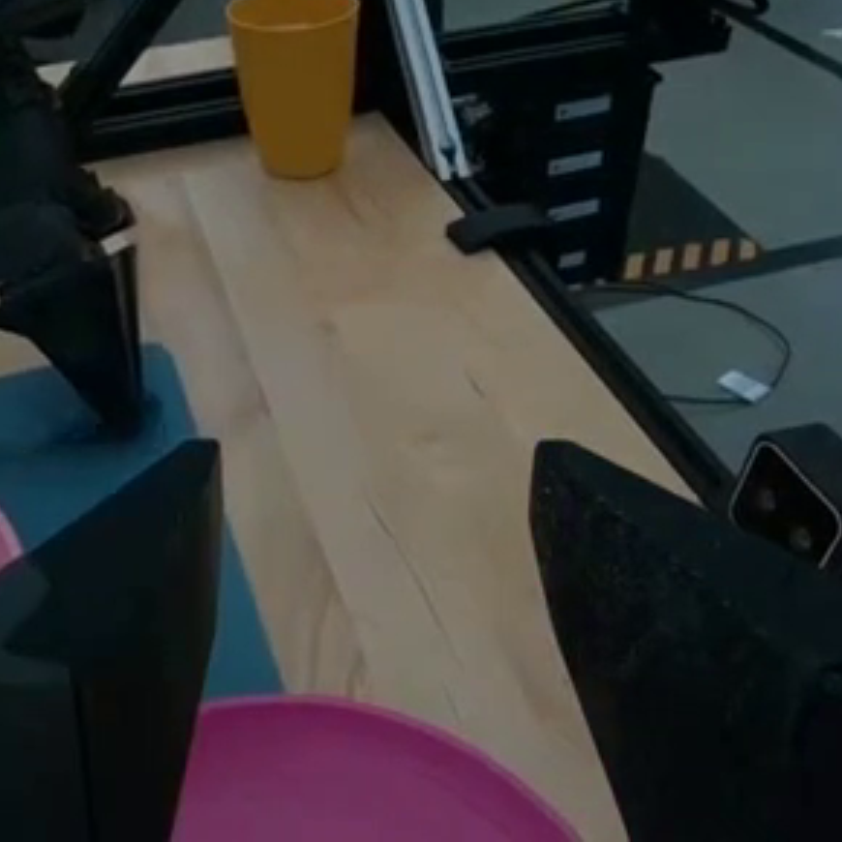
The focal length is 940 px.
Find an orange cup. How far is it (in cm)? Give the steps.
Location: (297, 74)
Edges: (239, 81), (352, 81)
Size in pixels = 352 - 239 = 113 px
True size ~ 6.9 cm
Distance from the camera = focal length * true size / size in pixels = 940 * 6.9 / 113 = 57.4 cm
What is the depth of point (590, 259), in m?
0.803
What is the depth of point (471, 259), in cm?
52.8
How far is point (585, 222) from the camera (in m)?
0.779
